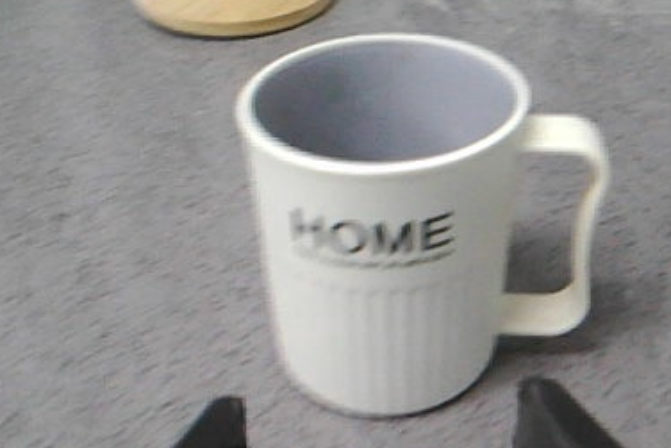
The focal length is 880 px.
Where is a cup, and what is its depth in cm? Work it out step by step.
Location: (386, 141)
Edge pixels: (403, 34), (466, 387)
Size in pixels = sqrt((466 - 403)**2 + (387 - 34)**2) = 359 px
True size ~ 11.8 cm
Distance from the camera = focal length * true size / size in pixels = 880 * 11.8 / 359 = 28.9 cm
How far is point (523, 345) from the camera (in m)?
0.311
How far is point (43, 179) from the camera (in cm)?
40.4
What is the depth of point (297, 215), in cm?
24.4
